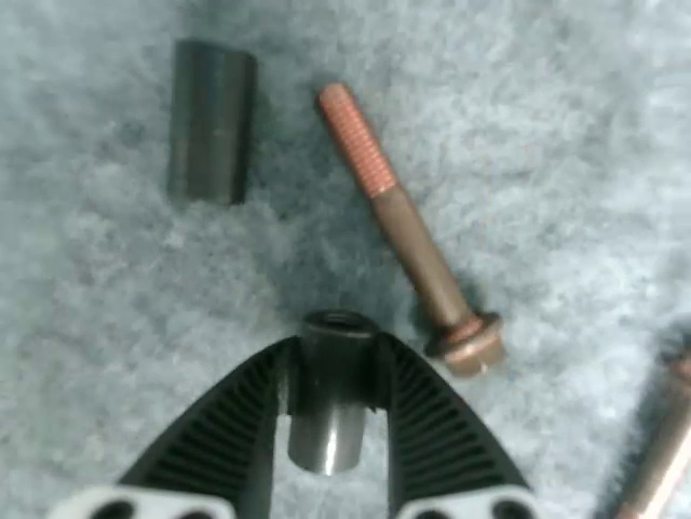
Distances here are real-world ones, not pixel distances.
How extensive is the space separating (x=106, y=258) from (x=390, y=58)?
0.083 meters

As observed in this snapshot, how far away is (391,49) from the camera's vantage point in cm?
10.7

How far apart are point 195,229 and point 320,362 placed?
44mm

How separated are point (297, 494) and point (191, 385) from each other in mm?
40

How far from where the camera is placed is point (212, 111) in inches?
3.97

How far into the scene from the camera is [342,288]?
0.387 feet

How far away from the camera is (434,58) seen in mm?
107

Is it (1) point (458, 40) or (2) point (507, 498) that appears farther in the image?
(1) point (458, 40)

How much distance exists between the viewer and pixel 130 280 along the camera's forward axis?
4.74 inches

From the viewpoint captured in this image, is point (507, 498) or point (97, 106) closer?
point (507, 498)

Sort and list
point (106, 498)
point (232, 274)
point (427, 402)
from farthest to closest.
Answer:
point (232, 274) → point (427, 402) → point (106, 498)

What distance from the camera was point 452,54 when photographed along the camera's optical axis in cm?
10.7

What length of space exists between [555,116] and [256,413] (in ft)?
0.294

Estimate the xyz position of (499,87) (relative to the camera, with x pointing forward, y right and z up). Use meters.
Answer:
(0.108, 0.031, 0.038)

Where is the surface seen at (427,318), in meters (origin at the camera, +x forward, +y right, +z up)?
(0.119, 0.017, -0.014)

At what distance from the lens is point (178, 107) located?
10.2 cm

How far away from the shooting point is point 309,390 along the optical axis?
4.43 inches

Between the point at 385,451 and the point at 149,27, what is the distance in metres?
0.116

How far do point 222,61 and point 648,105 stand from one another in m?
0.092

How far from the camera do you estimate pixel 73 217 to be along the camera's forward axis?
11.8 centimetres

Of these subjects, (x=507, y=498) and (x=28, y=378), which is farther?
(x=28, y=378)

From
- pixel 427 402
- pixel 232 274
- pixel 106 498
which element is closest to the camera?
pixel 106 498

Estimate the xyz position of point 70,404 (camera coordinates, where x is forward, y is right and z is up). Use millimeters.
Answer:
(127, -75, -38)
